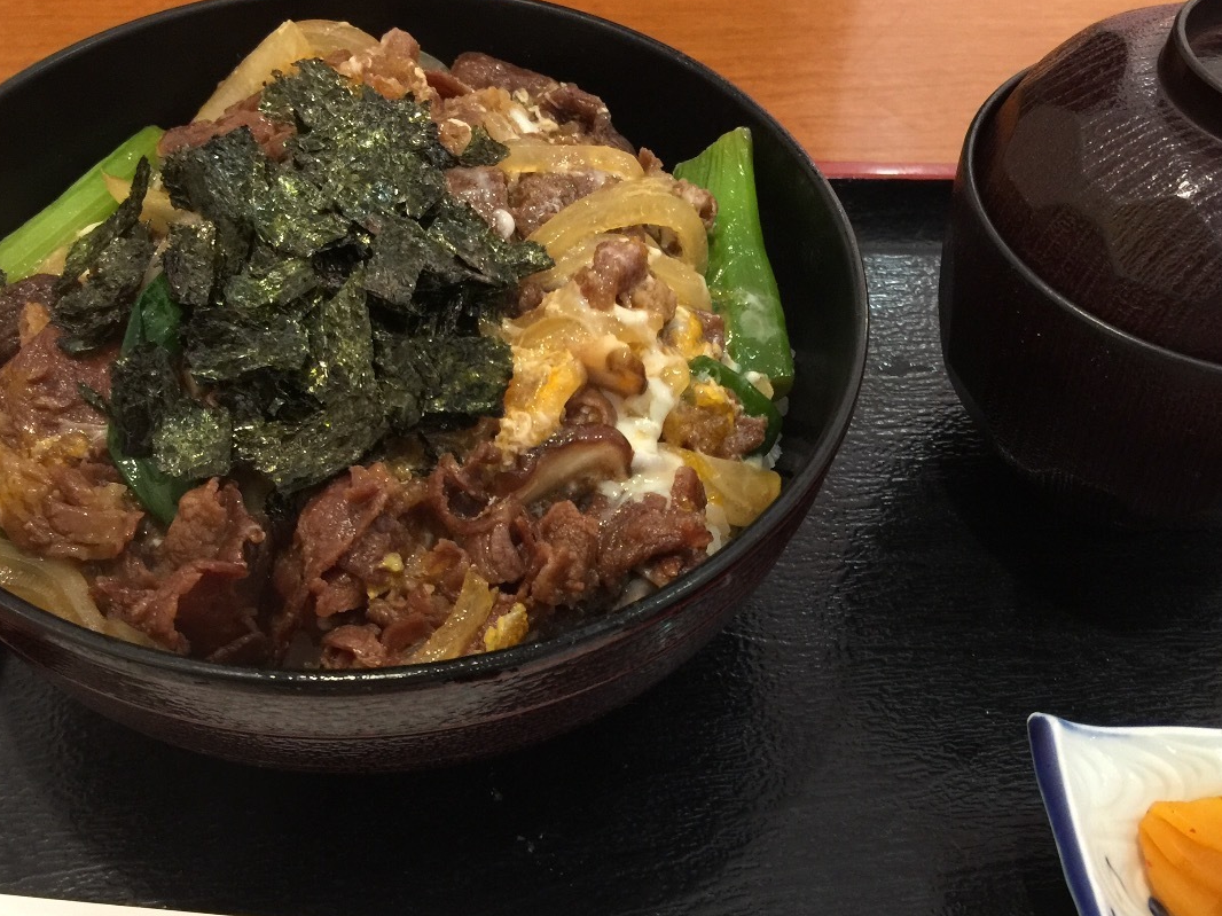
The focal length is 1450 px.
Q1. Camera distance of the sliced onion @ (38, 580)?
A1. Approximately 22.9 centimetres.

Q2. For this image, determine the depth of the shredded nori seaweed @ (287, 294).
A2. The camera is 23.4 centimetres from the shredded nori seaweed @ (287, 294).

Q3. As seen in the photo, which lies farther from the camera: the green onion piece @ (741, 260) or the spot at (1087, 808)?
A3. The green onion piece @ (741, 260) is further.

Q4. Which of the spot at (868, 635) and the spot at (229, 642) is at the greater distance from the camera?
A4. My answer is the spot at (868, 635).

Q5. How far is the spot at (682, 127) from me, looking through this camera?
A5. Estimated at 29.9 centimetres.

